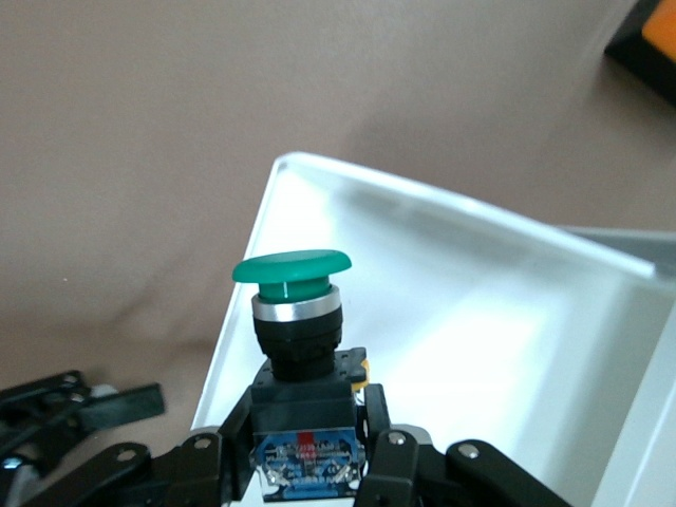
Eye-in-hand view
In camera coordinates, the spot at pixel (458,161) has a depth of 28.1 cm.
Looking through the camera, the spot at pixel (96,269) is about 27.4 cm away.
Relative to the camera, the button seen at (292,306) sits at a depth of 12.5 cm.
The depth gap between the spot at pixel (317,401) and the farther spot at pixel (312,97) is 14.3 cm.
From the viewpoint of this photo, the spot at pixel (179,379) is 28.9 cm away.
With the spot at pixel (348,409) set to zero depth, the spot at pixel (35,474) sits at 11.0 cm.
